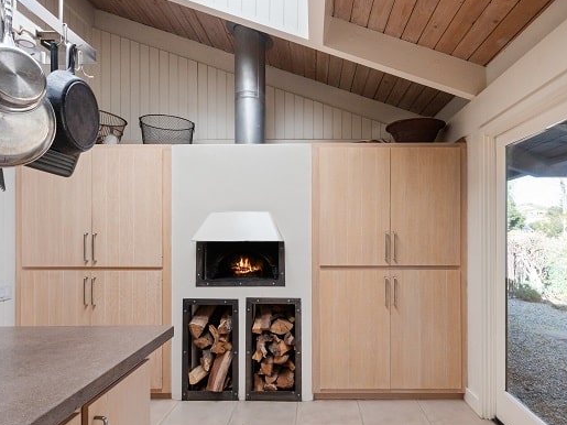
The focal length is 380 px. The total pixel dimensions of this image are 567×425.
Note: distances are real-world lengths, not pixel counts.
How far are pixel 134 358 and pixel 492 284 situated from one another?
2277 millimetres

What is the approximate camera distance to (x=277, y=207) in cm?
303

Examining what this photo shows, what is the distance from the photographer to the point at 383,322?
290 centimetres

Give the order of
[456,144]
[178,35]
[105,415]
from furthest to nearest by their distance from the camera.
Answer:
[178,35], [456,144], [105,415]

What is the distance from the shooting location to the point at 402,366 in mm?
2873

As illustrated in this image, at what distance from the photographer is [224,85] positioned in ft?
12.8

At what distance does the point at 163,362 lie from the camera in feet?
10.1

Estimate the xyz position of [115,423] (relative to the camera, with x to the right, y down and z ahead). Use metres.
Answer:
(-0.58, 0.73, 1.35)

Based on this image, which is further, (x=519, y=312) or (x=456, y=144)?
(x=456, y=144)

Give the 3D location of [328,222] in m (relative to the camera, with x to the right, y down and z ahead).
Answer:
(0.37, 0.09, 2.98)

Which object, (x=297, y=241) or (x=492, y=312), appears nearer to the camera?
(x=492, y=312)

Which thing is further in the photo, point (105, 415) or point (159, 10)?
point (159, 10)

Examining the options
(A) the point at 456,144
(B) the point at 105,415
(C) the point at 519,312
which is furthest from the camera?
(A) the point at 456,144

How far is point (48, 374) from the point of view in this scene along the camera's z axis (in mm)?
1188

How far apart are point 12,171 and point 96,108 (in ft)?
6.93

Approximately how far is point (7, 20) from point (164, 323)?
2.34 meters

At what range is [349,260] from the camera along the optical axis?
295 centimetres

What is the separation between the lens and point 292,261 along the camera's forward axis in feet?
9.83

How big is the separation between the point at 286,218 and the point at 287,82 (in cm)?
157

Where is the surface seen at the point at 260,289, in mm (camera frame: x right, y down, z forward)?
(-172, 611, 3032)

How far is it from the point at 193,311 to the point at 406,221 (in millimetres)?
1866

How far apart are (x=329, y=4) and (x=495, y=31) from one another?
0.97 meters

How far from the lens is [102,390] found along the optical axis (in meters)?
1.25
